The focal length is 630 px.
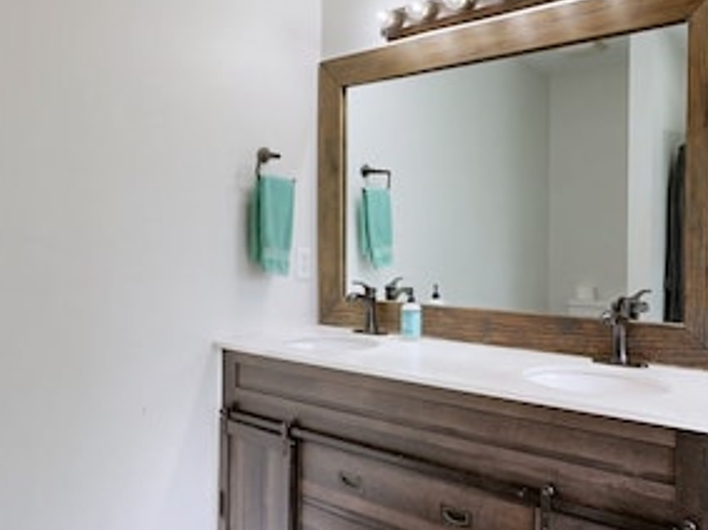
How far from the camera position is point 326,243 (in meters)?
2.66

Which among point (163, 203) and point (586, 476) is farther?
point (163, 203)

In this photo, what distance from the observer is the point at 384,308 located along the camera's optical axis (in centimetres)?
251

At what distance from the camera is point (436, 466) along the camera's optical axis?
5.60ft

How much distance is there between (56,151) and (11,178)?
0.15 meters

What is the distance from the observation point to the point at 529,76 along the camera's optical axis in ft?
6.96

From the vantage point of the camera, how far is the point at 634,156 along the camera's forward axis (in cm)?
191

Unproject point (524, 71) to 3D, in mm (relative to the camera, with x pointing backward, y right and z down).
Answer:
(-2129, 600, -676)

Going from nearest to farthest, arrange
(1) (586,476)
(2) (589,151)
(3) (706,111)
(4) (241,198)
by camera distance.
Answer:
(1) (586,476), (3) (706,111), (2) (589,151), (4) (241,198)

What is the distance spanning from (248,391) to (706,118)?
1.69 m

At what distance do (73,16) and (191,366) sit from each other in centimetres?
117

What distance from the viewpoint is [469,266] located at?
2.34m

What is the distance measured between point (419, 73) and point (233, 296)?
1.09m

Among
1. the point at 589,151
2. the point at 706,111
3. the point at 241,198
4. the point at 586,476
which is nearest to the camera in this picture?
the point at 586,476

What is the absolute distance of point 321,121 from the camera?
8.73 ft

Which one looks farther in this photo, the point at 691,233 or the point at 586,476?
the point at 691,233

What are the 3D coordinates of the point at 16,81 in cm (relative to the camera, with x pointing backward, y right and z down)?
(-180, -91, -51)

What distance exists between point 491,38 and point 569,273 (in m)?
0.86

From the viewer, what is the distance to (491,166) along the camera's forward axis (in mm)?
2300

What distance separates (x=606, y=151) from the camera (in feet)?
6.50

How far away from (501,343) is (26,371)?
1465mm

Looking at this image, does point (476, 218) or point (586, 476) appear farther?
point (476, 218)

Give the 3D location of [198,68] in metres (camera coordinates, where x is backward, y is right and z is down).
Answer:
(-2.23, -0.53, -0.69)
